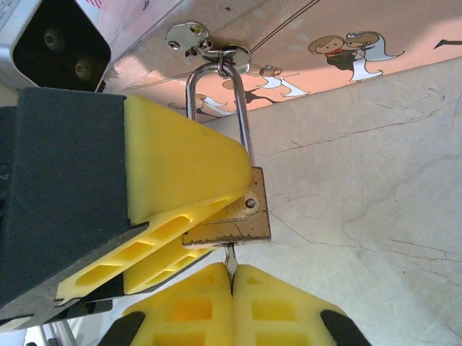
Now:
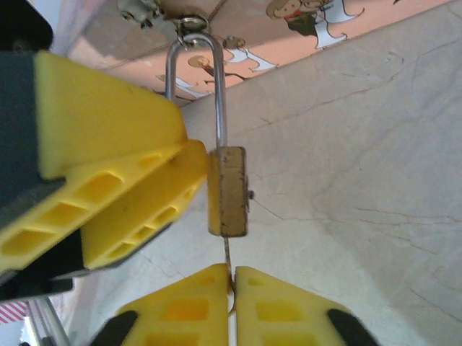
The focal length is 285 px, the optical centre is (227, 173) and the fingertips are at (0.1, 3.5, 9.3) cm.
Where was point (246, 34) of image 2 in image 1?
[284, 65]
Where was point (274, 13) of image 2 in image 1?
[316, 49]
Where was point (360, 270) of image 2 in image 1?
[393, 302]
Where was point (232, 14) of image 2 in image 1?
[274, 48]
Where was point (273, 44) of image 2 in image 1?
[309, 74]
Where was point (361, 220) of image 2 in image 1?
[395, 251]
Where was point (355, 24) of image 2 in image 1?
[393, 63]
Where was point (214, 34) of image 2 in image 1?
[252, 63]
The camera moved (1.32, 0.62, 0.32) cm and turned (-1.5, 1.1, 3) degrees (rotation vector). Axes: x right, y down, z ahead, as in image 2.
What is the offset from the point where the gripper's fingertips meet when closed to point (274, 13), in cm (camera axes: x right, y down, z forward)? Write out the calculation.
Same point in image 1: (316, 49)
Lens distortion: small
Corrected for the turn = (316, 49) rotated by (1.5, -1.1, -3) degrees = (304, 36)
Disparity in x = 304 − 274 = 30 px
Pixels from centre = 304 − 227 = 77 px
Depth = (focal length × move right − pixels from centre × move ahead) / disparity = (285 × 1.32 − 77 × 0.32) / 30 = (376.2 − 24.64) / 30 = 351.56 / 30 = 11.7 cm
Right of the camera = (x − centre x) × depth / focal length = (274 − 227) × 11.7 / 285 = 1.9 cm
Down from the camera = (y − centre y) × depth / focal length = (13 − 173) × 11.7 / 285 = -6.6 cm
From the fingertips = (right, down, depth) − fingertips = (1.9, -6.6, 11.7) − (0.1, 3.5, 9.3) = (1.8, -10.1, 2.4) cm
If I closed now, would that point be between the fingertips? no
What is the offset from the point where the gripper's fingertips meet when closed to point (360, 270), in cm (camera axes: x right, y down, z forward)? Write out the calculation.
Same point in image 1: (393, 302)
Lens distortion: small
Corrected for the turn = (393, 302) rotated by (1.5, -1.1, -3) degrees = (390, 283)
Disparity in x = 390 − 360 = 30 px
Pixels from centre = 390 − 227 = 163 px
Depth = (focal length × move right − pixels from centre × move ahead) / disparity = (285 × 1.32 − 163 × 0.32) / 30 = (376.2 − 52.16) / 30 = 324.04 / 30 = 10.8 cm
Right of the camera = (x − centre x) × depth / focal length = (360 − 227) × 10.8 / 285 = 5.0 cm
Down from the camera = (y − centre y) × depth / focal length = (270 − 173) × 10.8 / 285 = 3.7 cm
From the fingertips = (right, down, depth) − fingertips = (5.0, 3.7, 10.8) − (0.1, 3.5, 9.3) = (4.9, 0.2, 1.5) cm
If I closed now, would that point be between the fingertips? maybe
